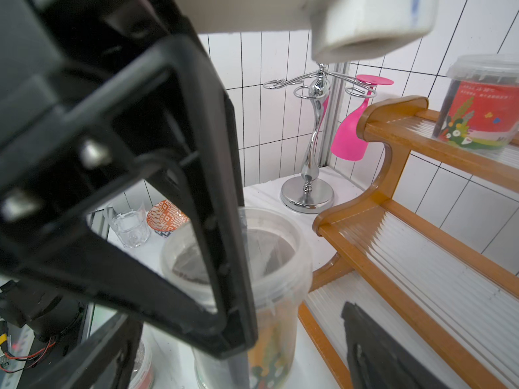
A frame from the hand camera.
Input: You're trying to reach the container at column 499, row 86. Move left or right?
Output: right
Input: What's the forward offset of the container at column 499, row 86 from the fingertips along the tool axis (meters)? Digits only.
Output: 0.125
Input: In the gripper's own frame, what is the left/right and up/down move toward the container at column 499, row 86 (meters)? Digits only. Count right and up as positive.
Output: 0.197, 0.079
